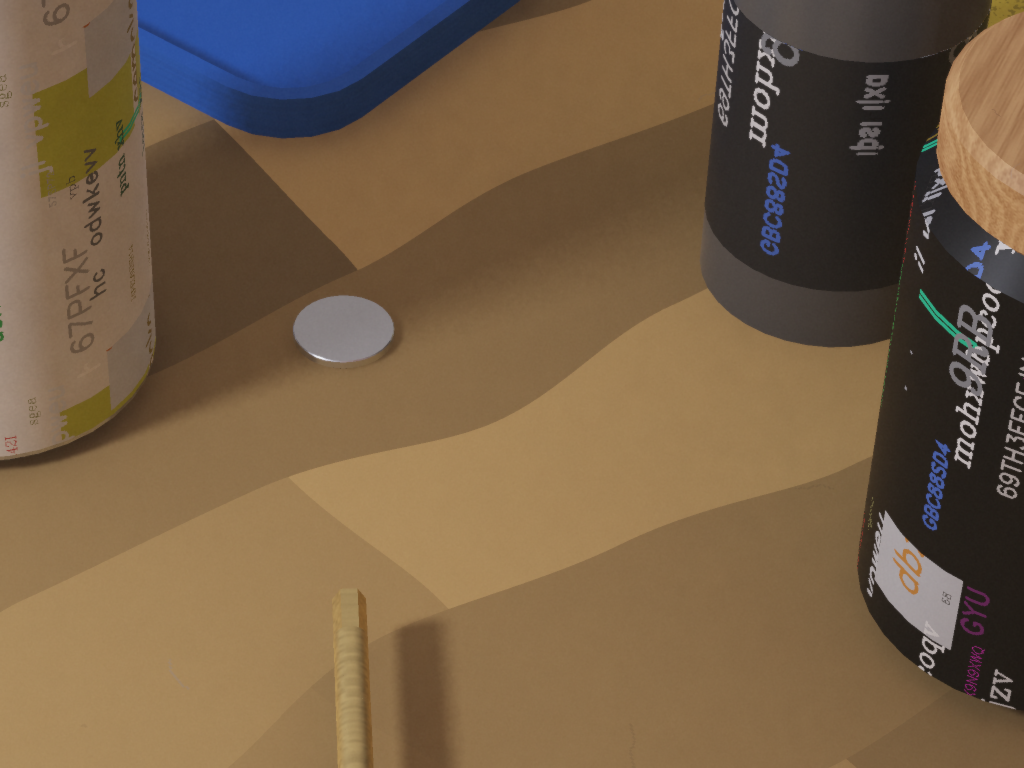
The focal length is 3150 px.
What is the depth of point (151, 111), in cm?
69.3
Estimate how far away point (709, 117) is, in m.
0.698
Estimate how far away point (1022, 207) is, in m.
0.497
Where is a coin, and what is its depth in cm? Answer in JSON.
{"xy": [343, 331], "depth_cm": 63.7}
